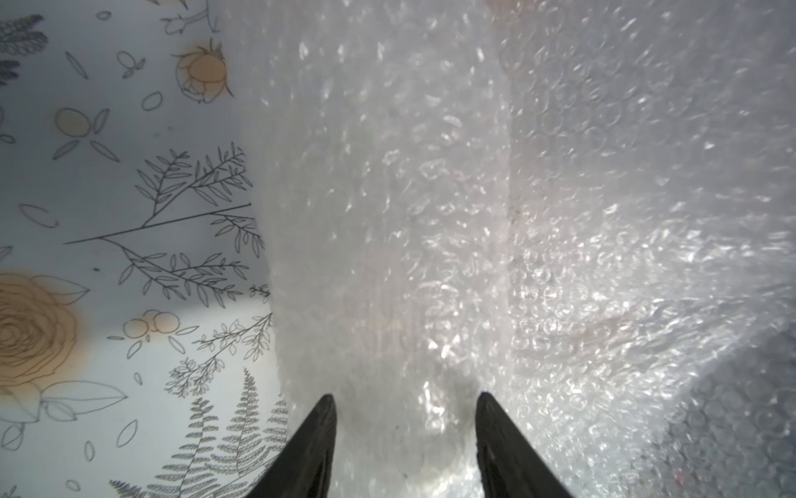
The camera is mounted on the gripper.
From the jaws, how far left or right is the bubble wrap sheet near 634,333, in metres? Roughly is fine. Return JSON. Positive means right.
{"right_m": 0.10}

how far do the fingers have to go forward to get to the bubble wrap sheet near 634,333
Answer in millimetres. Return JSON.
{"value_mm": 33}

